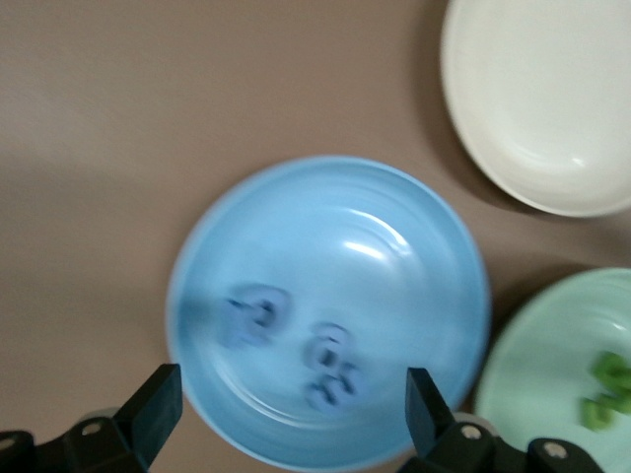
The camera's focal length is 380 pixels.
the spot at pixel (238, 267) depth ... 24.7 cm
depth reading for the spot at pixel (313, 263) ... 25.6 cm
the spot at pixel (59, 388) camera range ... 23.8 cm
